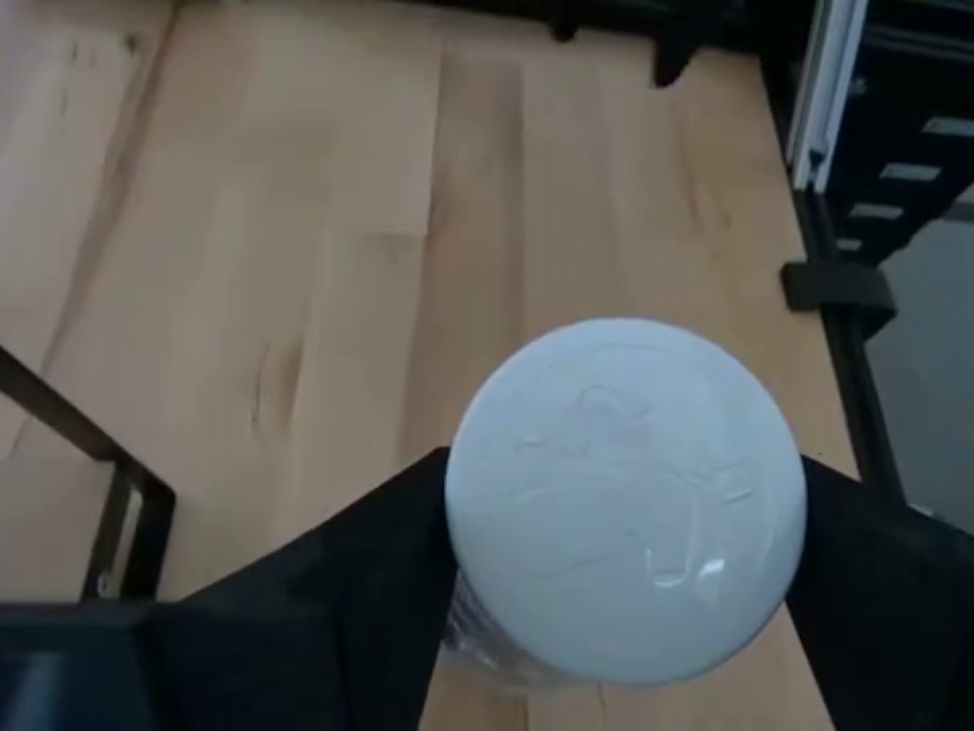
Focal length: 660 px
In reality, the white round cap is 2 inches wide.
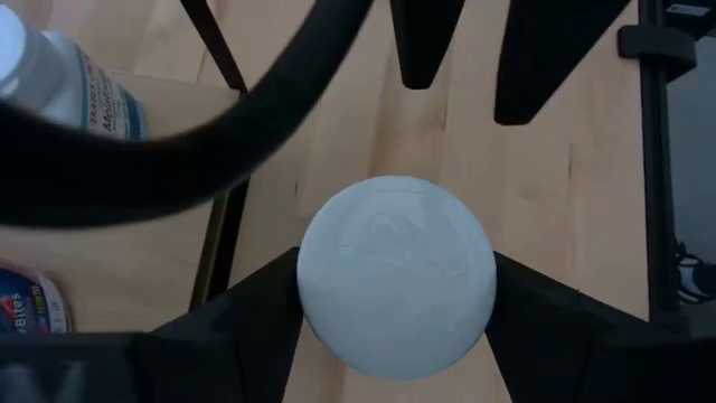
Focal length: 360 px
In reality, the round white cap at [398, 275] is 2 inches wide.
